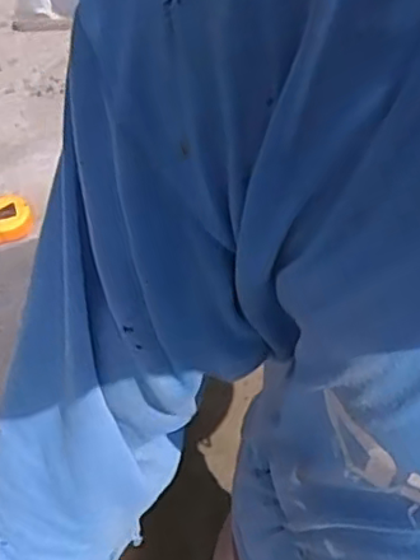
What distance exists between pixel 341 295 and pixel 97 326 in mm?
128

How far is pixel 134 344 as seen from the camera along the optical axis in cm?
27.9

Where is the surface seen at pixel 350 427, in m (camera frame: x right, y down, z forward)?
(0.049, 0.051, 0.244)

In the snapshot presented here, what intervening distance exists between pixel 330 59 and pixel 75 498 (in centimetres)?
27.3

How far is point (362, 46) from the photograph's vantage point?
170 millimetres

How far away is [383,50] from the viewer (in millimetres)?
169

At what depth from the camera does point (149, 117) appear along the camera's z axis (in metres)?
0.204

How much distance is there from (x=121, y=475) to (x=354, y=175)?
0.244 metres

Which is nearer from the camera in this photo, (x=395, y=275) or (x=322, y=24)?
(x=322, y=24)

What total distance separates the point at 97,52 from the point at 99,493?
0.245m

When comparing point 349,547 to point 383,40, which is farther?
point 349,547

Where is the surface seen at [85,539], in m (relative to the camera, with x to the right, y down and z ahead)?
(-0.069, 0.144, 0.394)

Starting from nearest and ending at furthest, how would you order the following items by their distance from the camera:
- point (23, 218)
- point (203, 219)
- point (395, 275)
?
point (395, 275) < point (203, 219) < point (23, 218)

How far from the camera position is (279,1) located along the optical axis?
170 mm

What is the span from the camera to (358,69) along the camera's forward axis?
173mm

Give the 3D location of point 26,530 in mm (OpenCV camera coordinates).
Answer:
(-99, 135, 384)

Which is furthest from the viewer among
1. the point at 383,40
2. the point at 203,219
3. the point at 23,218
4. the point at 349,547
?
the point at 23,218

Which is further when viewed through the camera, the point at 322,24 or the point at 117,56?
the point at 117,56

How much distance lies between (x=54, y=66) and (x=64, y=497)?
2.799ft

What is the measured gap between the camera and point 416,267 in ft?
0.609

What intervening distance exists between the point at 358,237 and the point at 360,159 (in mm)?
22

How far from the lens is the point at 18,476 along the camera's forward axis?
14.63 inches

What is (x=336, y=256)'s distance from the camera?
0.199m
